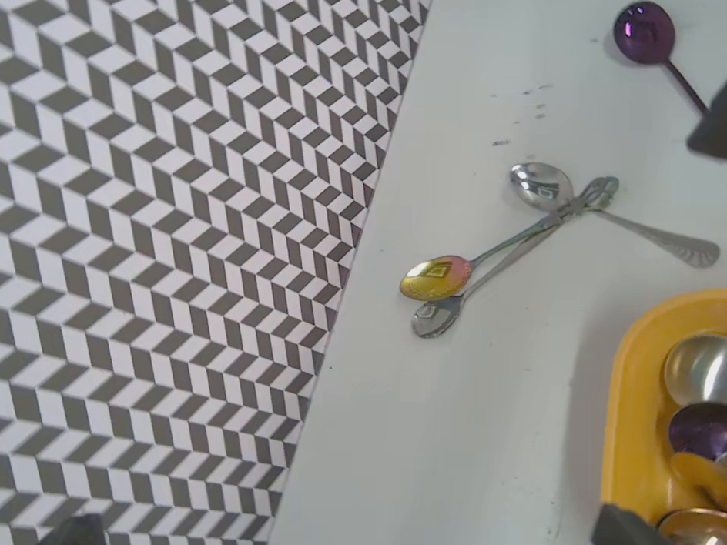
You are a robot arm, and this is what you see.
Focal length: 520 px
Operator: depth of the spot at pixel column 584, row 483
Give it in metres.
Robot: 0.37
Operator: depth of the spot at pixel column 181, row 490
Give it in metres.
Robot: 0.51
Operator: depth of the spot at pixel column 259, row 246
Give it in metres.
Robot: 0.54
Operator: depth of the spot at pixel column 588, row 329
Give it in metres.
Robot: 0.40
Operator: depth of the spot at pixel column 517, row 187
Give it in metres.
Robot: 0.47
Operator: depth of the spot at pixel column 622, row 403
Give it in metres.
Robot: 0.32
